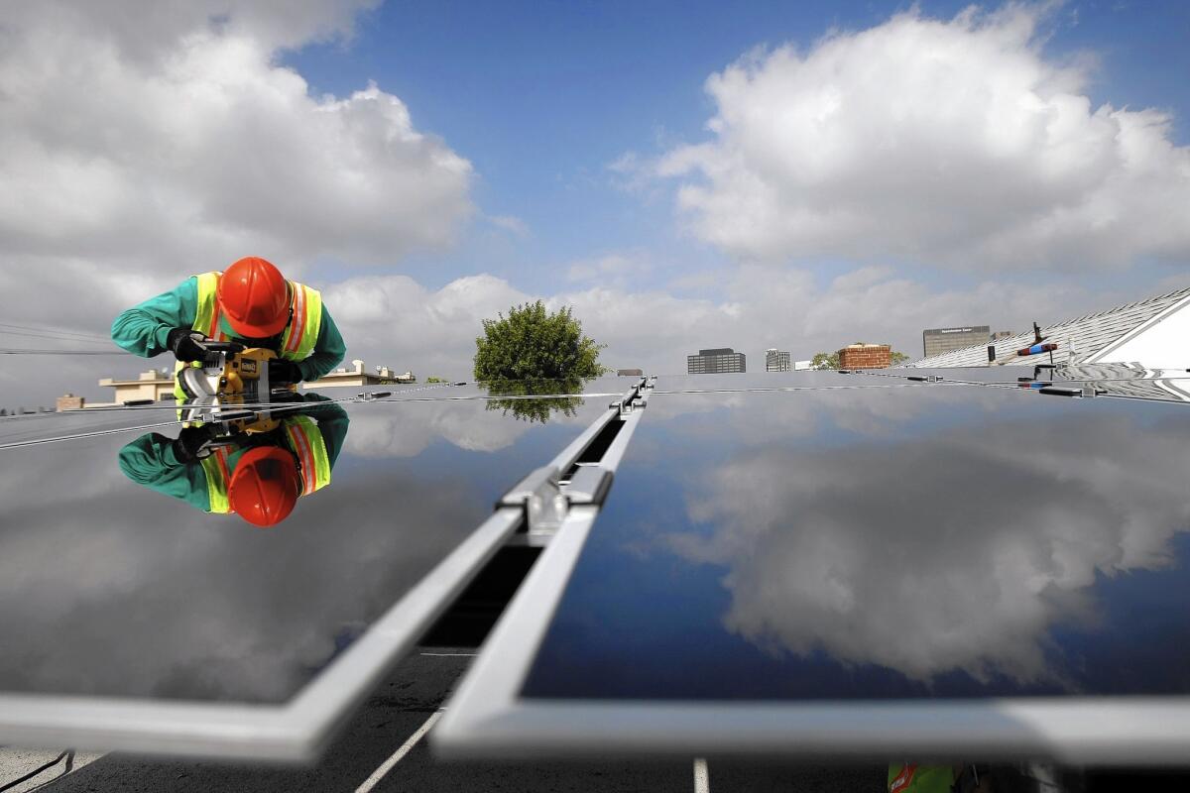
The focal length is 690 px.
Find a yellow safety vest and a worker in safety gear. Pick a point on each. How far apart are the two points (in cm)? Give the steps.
Yellow safety vest: at (290, 337), depth ≈ 244.9 cm
Worker in safety gear: at (238, 320), depth ≈ 226.3 cm
Offset across the image ≈ 9.4 cm
Depth offset = 244.9 - 226.3 = 18.6 cm
Straight-line distance = sqrt(offset across the image^2 + depth offset^2) = sqrt(9.4^2 + 18.6^2) = 20.8 cm
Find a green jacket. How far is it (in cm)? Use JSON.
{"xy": [183, 311], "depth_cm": 225.4}
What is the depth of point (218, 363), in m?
2.231
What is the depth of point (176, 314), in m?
2.238
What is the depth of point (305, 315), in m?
2.460
